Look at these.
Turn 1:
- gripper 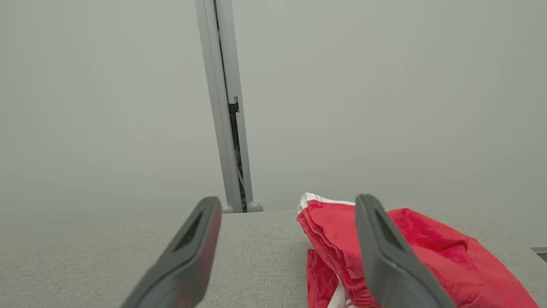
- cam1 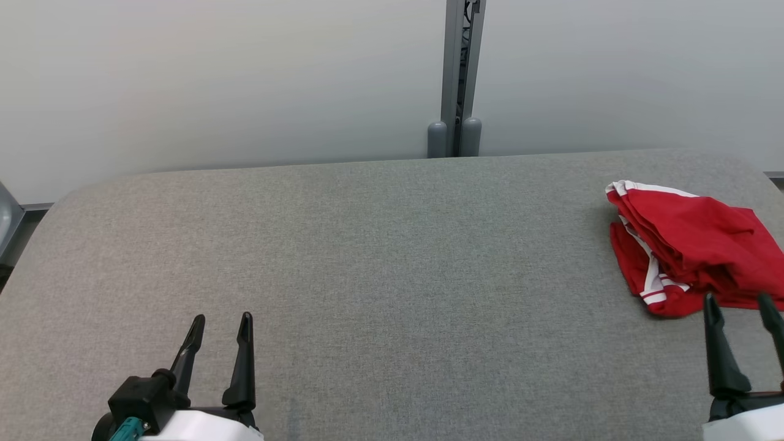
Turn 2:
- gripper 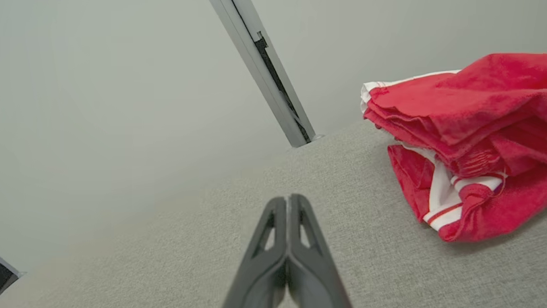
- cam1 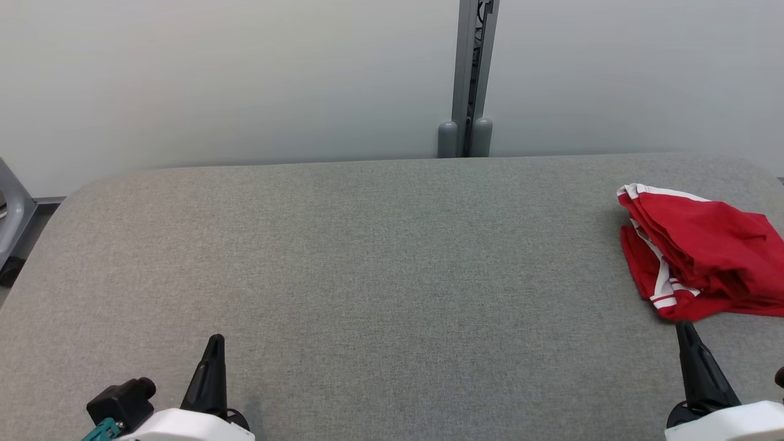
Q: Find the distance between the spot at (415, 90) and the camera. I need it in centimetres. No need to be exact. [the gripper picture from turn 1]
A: 73
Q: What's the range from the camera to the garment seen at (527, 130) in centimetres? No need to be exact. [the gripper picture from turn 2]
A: 20
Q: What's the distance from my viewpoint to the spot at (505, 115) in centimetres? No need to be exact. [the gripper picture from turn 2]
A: 19
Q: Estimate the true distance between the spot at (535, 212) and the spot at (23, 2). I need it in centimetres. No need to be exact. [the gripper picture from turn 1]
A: 126
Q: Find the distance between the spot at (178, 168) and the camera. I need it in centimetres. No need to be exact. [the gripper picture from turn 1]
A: 80
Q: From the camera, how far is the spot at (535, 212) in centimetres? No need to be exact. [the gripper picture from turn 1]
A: 80
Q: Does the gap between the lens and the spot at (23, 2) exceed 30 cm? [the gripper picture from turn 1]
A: Yes.
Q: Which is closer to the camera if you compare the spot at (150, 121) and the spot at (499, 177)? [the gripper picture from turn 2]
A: spot at (499, 177)
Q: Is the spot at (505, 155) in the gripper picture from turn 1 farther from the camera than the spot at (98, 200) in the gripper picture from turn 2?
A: No.
